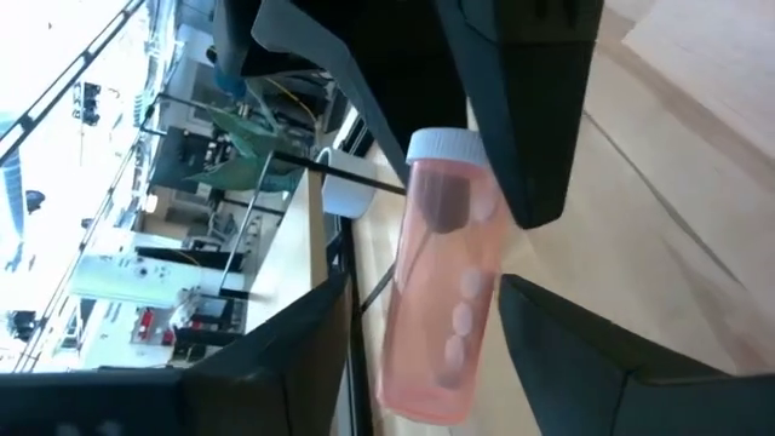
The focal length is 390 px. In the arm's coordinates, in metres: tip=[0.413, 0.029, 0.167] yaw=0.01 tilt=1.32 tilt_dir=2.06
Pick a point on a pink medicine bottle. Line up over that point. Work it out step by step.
Pink medicine bottle: pixel (453, 225)
Where the gripper would land: (731, 377)
Offset right in the image: about 0.029 m (as if seen from straight overhead; perspective puts the point's pixel left of the landing spot)
Offset up in the image: about -0.002 m
Image right, in the arm's axes = (cos(yaw), sin(yaw)) = (cos(0.01), sin(0.01)) = (1.000, 0.010)
Image up, in the arm's axes = (-sin(yaw), cos(yaw)) = (-0.010, 1.000)
Move = offset right * image right + offset up * image up = 0.029 * (1.000, 0.010) + (-0.002) * (-0.010, 1.000) = (0.029, -0.002) m
Target = tip + move = (0.413, 0.029) + (0.029, -0.002) = (0.442, 0.027) m
Length of the move = sqrt(0.029^2 + (-0.002)^2) = 0.029 m
Already lined up (within 0.02 m)? 0.029 >= 0.02, so no
